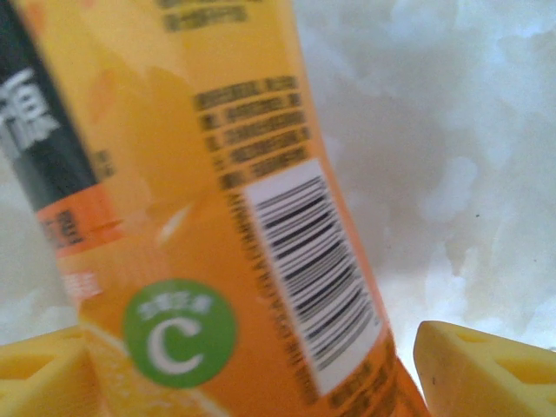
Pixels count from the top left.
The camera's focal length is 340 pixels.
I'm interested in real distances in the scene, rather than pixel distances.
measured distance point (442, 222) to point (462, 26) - 6.7 cm
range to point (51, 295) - 9.9 cm
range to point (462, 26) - 11.5 cm
